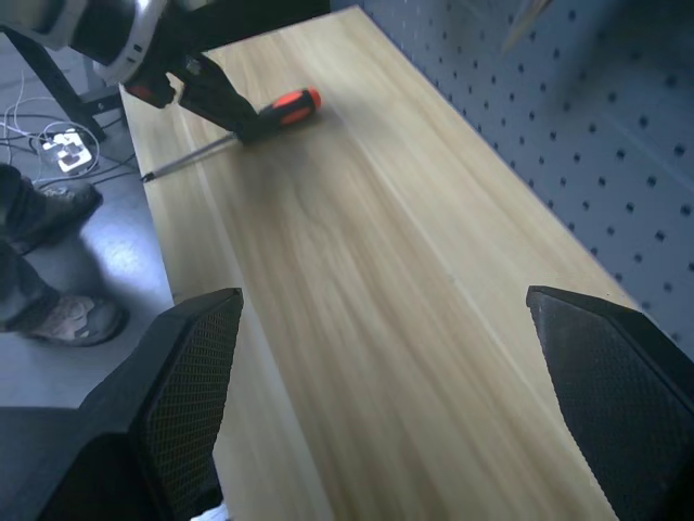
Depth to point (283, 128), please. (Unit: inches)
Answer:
Estimated at 16.1 inches.
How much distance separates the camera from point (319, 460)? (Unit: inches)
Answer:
Approximately 10.1 inches.
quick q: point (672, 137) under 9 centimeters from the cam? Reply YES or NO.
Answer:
NO
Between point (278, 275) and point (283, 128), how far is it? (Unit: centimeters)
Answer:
Roughly 16.1 centimeters in a straight line.
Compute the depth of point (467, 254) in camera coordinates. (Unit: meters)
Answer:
It's about 0.322 meters away.
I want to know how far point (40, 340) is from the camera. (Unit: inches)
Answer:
It's 39.4 inches away.
